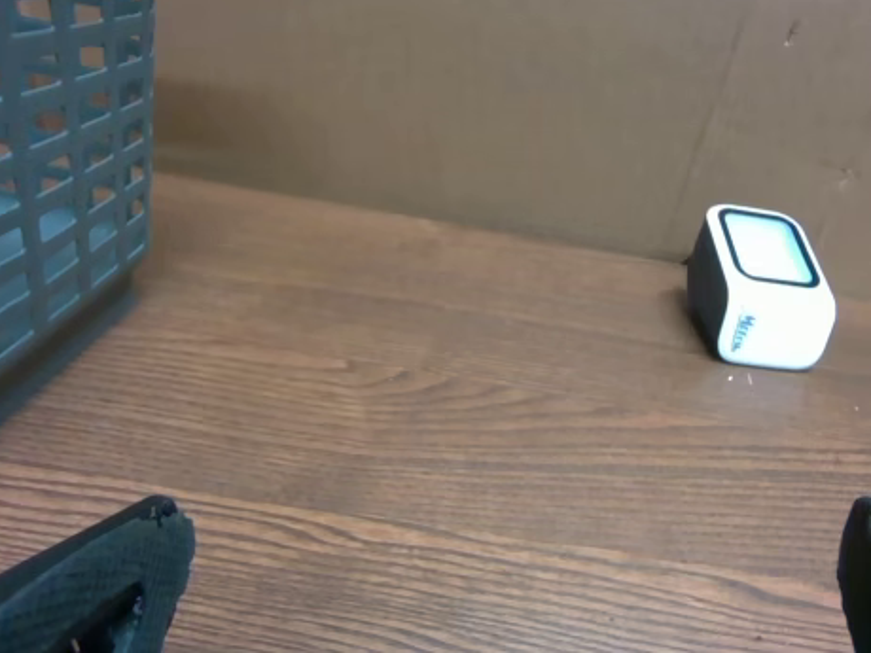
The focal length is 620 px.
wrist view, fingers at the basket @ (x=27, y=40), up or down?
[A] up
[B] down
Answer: A
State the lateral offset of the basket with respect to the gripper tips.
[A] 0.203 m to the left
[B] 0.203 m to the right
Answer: A
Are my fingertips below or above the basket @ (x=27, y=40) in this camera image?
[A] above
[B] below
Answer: B
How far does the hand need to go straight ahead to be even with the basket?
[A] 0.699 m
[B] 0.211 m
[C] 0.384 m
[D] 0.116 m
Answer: B
